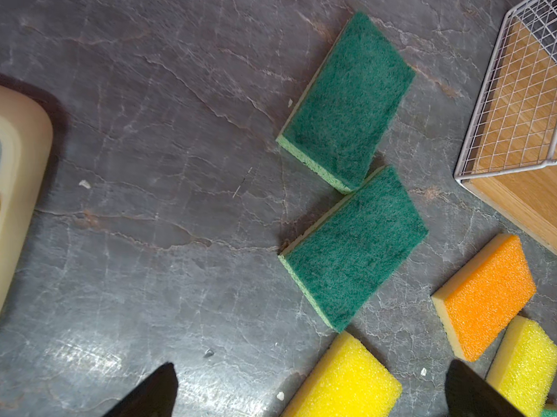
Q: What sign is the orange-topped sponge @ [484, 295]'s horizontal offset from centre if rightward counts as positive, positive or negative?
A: Positive.
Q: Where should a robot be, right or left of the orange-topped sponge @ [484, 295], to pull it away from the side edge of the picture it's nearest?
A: Left.
